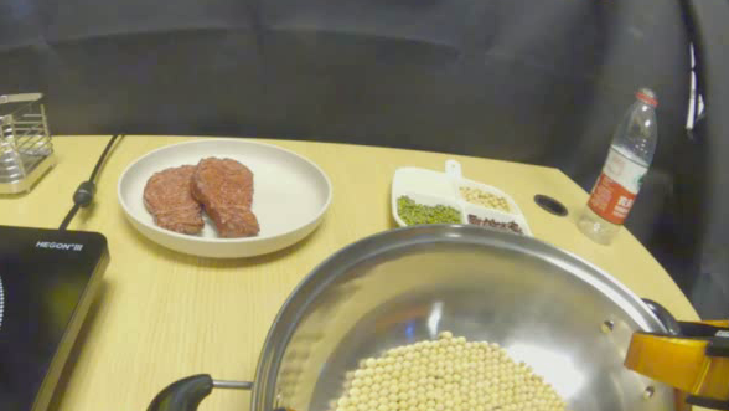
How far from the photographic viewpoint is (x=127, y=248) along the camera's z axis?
302 mm

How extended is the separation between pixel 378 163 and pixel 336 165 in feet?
0.221

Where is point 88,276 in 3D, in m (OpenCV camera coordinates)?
(-0.165, 0.050, 0.195)

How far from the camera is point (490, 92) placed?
0.640 m

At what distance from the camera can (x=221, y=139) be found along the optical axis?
1.503ft

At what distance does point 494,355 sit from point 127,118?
1.914ft

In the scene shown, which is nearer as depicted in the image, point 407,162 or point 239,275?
point 239,275

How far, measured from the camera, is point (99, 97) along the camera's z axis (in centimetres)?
47.5

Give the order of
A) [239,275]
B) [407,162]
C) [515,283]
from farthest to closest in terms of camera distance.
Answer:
[407,162], [239,275], [515,283]

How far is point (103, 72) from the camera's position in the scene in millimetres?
458

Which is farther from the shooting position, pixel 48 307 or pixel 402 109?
pixel 402 109

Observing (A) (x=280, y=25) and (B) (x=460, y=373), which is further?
(A) (x=280, y=25)

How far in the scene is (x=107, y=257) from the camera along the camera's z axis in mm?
226

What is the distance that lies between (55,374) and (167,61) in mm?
502

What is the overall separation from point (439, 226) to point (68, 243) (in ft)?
0.827

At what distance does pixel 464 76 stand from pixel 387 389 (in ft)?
1.816

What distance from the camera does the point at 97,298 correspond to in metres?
0.243

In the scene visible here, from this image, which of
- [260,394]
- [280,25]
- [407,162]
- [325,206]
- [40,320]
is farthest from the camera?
[407,162]

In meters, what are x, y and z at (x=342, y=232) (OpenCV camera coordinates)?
(-0.021, 0.031, 0.395)

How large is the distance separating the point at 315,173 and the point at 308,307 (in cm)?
27.4

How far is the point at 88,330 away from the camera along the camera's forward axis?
0.705 feet

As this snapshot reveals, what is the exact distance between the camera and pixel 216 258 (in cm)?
32.0

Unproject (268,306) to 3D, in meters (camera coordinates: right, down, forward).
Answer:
(-0.070, 0.088, 0.288)
